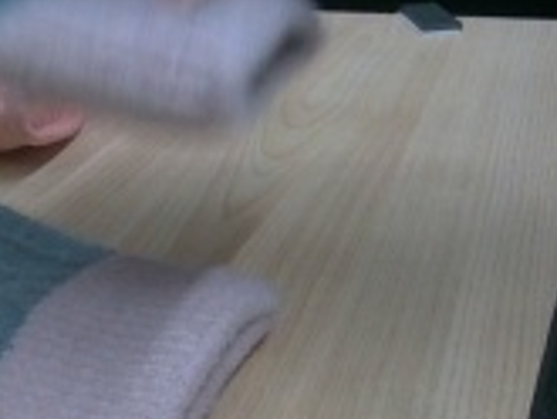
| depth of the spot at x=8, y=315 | 18.8 cm |
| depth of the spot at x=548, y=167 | 29.3 cm |
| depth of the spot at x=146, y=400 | 16.0 cm |
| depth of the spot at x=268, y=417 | 17.8 cm |
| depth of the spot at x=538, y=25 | 44.2 cm |
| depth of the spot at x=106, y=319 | 18.3 cm |
